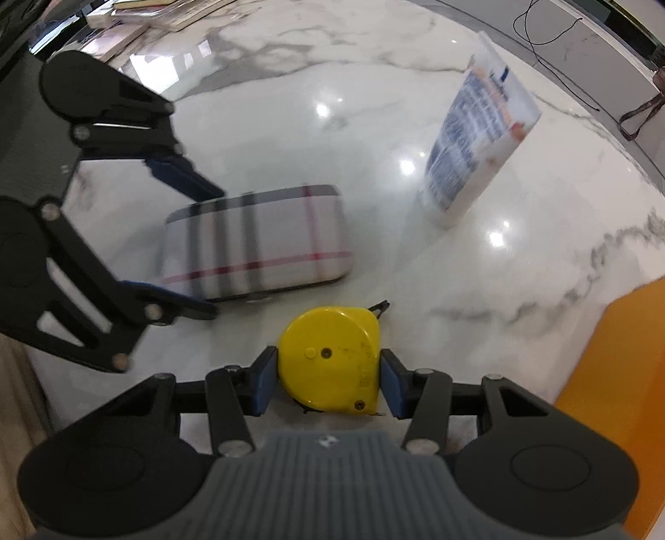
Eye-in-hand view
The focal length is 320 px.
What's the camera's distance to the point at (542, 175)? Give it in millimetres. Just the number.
211

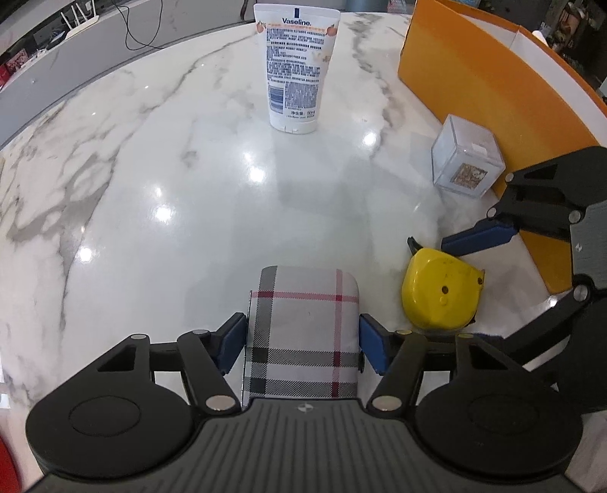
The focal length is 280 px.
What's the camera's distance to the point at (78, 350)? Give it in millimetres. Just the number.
145

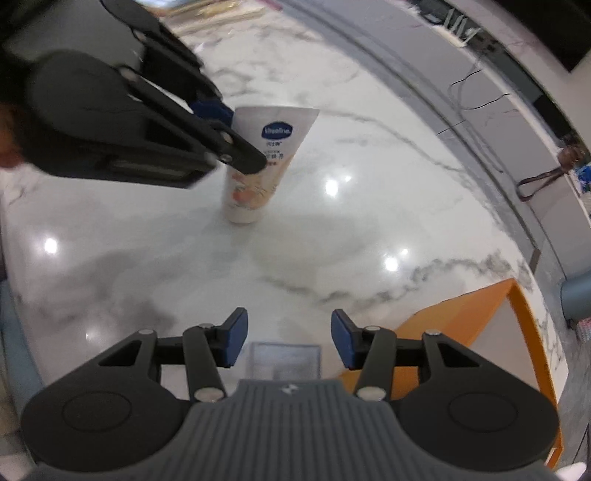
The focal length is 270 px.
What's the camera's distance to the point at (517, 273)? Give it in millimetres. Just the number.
306

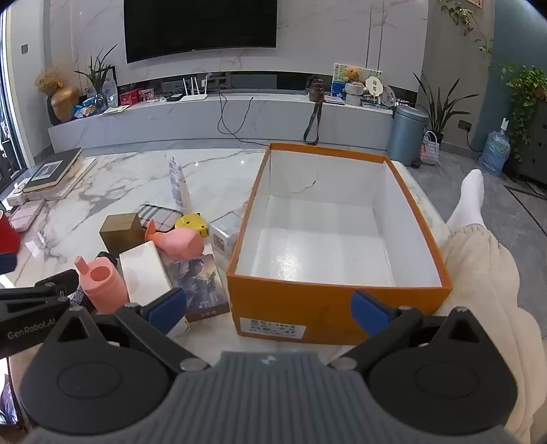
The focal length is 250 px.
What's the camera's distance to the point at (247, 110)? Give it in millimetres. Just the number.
1643

